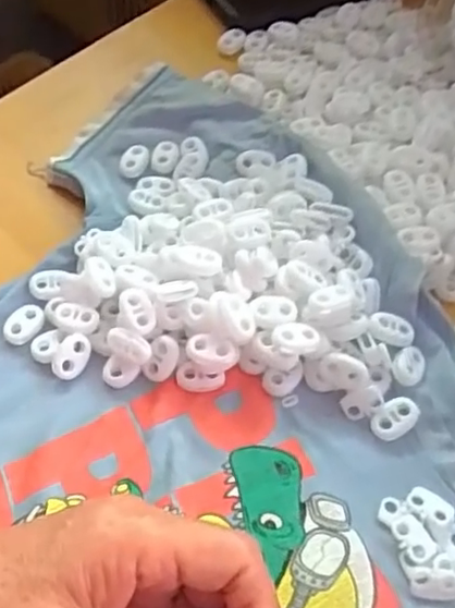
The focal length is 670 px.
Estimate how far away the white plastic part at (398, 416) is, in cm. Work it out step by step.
Opposite edges: (375, 435), (414, 402)
Real size ≈ 2.3 cm
Apparent size = √((414 - 375)² + (435 - 402)²) = 51 px
Distance from the camera = focal length × real size / apparent size = 670 × 2.3 / 51 = 30.2 cm
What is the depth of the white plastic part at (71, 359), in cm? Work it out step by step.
Opposite edges: (82, 334), (60, 379)
Real size ≈ 2.4 cm
Apparent size = √((82 - 60)² + (379 - 334)²) = 50 px
Distance from the camera = focal length × real size / apparent size = 670 × 2.4 / 50 = 32.2 cm
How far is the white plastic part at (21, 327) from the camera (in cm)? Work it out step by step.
Opposite edges: (40, 307), (7, 341)
Real size ≈ 2.3 cm
Apparent size = √((40 - 7)² + (341 - 307)²) = 47 px
Distance from the camera = focal length × real size / apparent size = 670 × 2.3 / 47 = 32.8 cm
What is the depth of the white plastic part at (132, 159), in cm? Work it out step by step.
Opposite edges: (134, 145), (134, 178)
Real size ≈ 1.9 cm
Apparent size = 178 - 145 = 33 px
Distance from the camera = focal length × real size / apparent size = 670 × 1.9 / 33 = 38.6 cm
